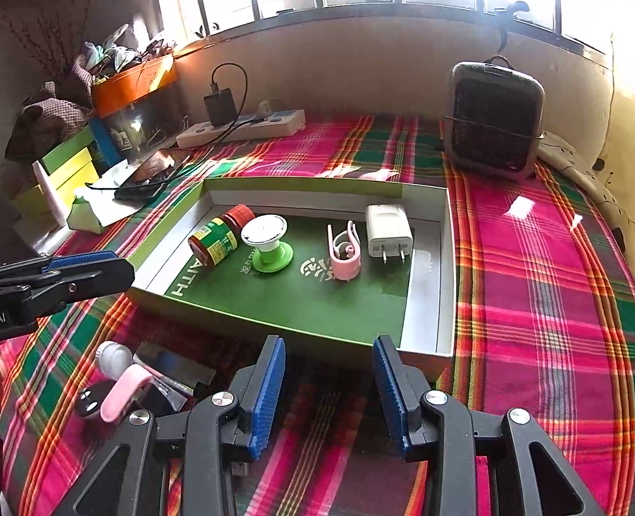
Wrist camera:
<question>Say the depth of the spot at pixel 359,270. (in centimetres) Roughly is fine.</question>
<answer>20</answer>
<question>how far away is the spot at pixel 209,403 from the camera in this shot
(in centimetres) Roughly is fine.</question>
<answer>7</answer>
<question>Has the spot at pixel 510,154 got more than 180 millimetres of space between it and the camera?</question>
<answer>yes</answer>
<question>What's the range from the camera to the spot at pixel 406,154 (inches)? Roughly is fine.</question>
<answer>14</answer>
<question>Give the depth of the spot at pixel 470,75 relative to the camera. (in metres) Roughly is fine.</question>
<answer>0.23</answer>
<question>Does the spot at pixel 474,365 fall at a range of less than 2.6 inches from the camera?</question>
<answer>no</answer>
